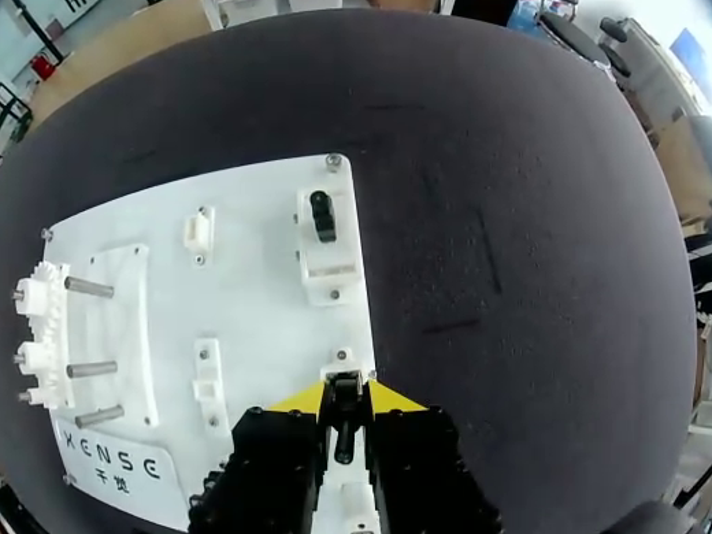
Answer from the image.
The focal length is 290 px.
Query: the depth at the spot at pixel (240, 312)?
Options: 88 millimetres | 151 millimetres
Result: 151 millimetres
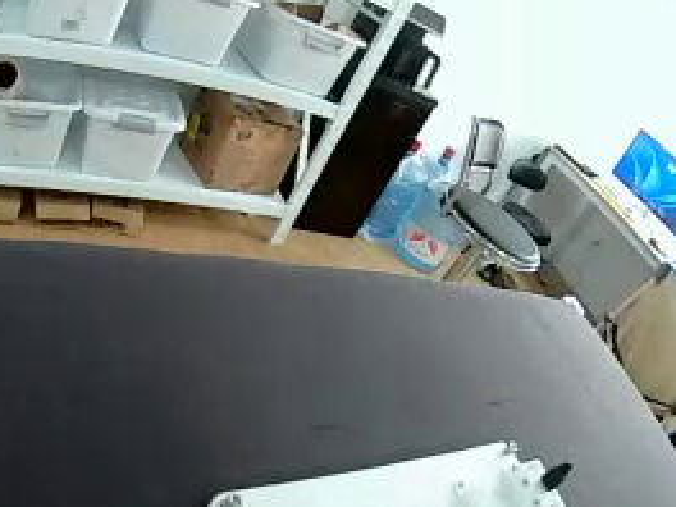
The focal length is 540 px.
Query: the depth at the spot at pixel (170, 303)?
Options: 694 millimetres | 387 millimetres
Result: 387 millimetres
